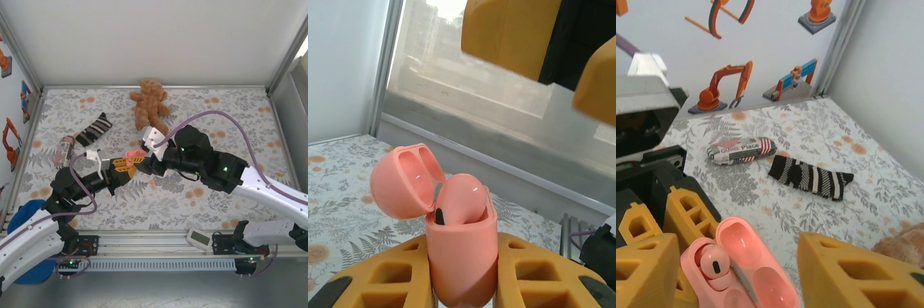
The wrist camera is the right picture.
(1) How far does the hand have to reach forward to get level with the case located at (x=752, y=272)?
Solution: 2.3 centimeters
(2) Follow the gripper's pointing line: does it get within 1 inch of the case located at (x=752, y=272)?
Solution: no
